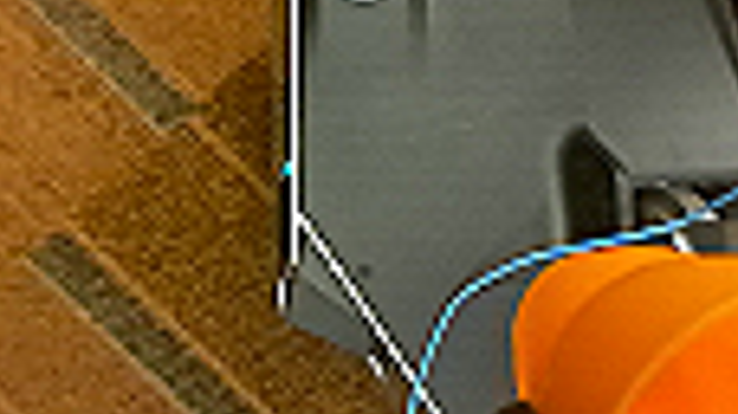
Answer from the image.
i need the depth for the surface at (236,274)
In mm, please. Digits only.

706

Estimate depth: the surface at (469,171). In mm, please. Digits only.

430

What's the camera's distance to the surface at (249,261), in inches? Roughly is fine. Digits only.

28

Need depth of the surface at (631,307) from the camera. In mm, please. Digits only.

131

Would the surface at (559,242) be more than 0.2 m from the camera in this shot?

yes

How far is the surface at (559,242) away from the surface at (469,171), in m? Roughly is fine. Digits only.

0.08

